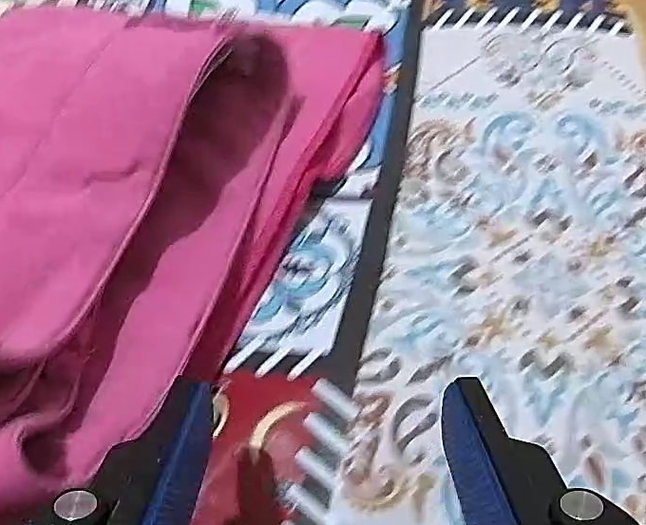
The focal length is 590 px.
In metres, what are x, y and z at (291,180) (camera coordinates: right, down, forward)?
(-0.011, -0.028, 0.204)

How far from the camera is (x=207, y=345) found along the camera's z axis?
0.551ft

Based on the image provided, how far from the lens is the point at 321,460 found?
0.148 m

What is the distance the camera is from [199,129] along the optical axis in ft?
0.646

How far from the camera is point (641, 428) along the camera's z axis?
14.5 cm

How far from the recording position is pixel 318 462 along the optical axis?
0.148 m

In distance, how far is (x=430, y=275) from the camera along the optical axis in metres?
0.180

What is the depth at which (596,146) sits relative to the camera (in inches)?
7.86

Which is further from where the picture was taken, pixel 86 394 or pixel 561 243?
pixel 561 243

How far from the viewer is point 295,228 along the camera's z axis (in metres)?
0.204

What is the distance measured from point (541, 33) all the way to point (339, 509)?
0.207 m

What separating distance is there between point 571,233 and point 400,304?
63 millimetres

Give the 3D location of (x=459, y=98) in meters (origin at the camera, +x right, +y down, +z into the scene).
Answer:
(0.055, -0.066, 0.225)

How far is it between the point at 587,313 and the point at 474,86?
0.108m

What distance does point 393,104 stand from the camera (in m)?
0.232

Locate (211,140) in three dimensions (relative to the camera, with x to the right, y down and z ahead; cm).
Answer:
(-3.9, -4.2, 19.8)

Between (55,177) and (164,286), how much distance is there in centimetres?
4.8

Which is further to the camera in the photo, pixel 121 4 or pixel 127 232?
pixel 121 4

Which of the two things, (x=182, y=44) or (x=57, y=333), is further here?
(x=182, y=44)

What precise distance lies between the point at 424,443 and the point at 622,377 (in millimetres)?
62

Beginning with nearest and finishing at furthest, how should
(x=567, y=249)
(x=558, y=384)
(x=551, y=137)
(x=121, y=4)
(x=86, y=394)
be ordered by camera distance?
(x=86, y=394) < (x=558, y=384) < (x=567, y=249) < (x=551, y=137) < (x=121, y=4)

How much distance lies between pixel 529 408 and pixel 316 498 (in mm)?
62

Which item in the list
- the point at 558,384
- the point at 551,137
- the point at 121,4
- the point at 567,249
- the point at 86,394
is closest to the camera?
the point at 86,394
